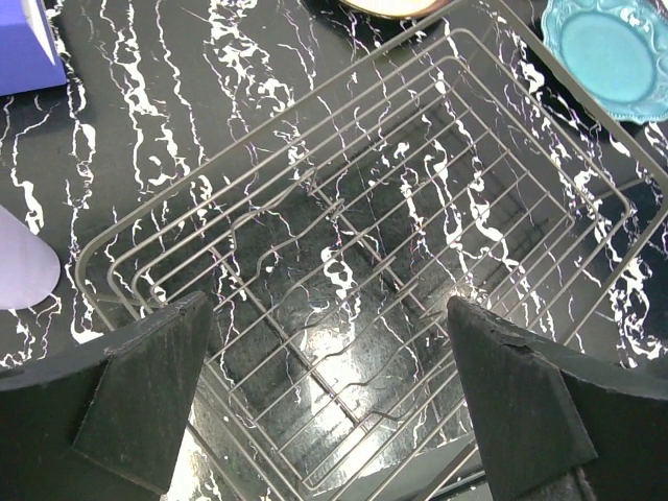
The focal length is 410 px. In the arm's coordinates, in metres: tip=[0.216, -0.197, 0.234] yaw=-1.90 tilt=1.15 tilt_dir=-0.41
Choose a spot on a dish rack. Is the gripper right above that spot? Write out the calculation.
Dish rack: pixel (404, 190)
Going straight down, the gripper lands at: (286, 343)
Offset right in the picture ≈ 0.113 m
Offset up in the picture ≈ 0.157 m
Picture right, in the arm's axes = (cos(yaw), sin(yaw)) = (cos(-1.90), sin(-1.90)) = (-0.323, -0.946)
Picture up, in the arm's axes = (-sin(yaw), cos(yaw)) = (0.946, -0.323)
Move = offset right × picture right + offset up × picture up = 0.113 × (-0.323, -0.946) + 0.157 × (0.946, -0.323) = (0.112, -0.158) m
Target = tip + move = (0.216, -0.197) + (0.112, -0.158) = (0.328, -0.355) m
Distance to move = √(0.112² + (-0.158)²) = 0.194 m
Lined up (within 0.02 m)? 0.194 ≥ 0.02, so no
